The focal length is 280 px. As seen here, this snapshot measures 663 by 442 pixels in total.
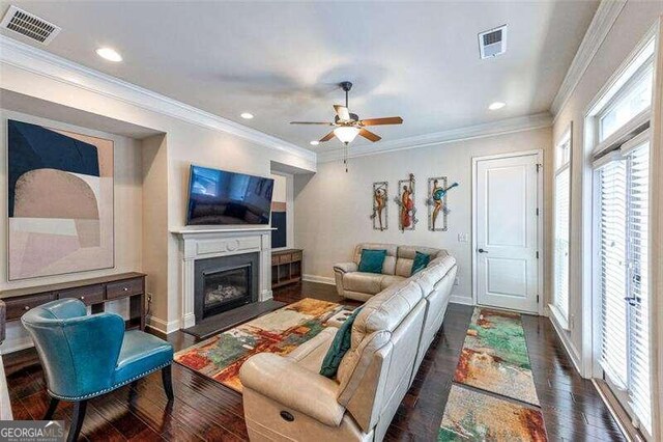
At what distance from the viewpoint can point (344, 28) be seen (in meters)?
2.23

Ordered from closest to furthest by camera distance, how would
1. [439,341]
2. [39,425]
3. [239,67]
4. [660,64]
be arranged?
[660,64] → [39,425] → [239,67] → [439,341]

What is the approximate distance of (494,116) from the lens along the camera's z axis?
164 inches

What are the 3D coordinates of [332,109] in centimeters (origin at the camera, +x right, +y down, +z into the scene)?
(1, -153, 387)

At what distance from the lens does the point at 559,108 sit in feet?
11.6

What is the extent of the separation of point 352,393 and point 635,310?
6.58 ft

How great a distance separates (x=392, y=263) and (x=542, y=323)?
7.49ft

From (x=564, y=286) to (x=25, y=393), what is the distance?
552cm

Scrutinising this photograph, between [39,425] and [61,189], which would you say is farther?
[61,189]

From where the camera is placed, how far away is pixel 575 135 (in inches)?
111

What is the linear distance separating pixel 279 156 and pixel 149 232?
100 inches

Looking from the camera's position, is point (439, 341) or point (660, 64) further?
point (439, 341)

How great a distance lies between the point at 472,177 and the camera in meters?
4.66

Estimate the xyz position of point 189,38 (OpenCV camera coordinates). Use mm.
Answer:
(-1197, -1528, 2357)

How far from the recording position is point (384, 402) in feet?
5.12

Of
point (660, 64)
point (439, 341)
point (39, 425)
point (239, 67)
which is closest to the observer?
point (660, 64)

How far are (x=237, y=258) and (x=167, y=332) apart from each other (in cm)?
136

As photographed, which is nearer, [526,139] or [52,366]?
[52,366]

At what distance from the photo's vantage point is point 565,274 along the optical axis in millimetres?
3389

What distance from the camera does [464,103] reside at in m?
3.68

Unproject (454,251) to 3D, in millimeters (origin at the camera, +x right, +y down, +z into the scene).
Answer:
(2111, 526, 4824)

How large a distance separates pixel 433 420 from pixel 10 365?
3.86 m

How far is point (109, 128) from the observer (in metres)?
3.40
